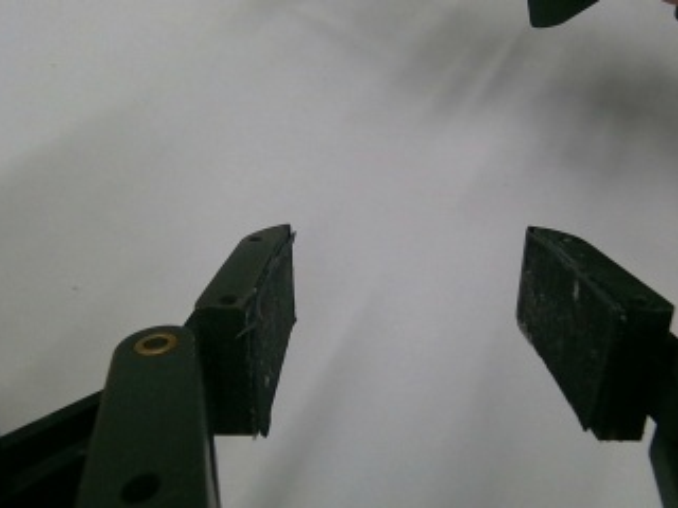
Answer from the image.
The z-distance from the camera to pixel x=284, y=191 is 21.1 cm.
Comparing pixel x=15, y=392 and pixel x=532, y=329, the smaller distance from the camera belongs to pixel x=532, y=329.
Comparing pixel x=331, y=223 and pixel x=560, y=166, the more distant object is pixel x=560, y=166.
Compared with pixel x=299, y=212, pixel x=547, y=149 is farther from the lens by 5.0 cm.
